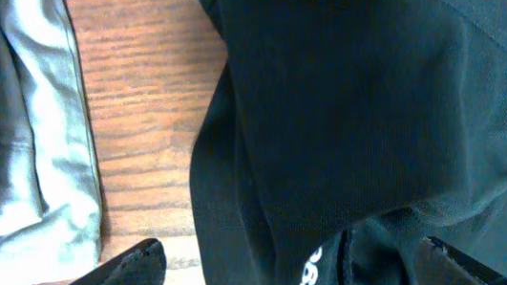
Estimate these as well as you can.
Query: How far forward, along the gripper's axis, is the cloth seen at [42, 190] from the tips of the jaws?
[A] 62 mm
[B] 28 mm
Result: A
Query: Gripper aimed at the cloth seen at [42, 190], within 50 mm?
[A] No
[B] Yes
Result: A
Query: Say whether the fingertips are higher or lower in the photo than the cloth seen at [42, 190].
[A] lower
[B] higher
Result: A
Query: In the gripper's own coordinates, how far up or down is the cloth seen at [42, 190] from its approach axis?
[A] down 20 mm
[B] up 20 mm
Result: A
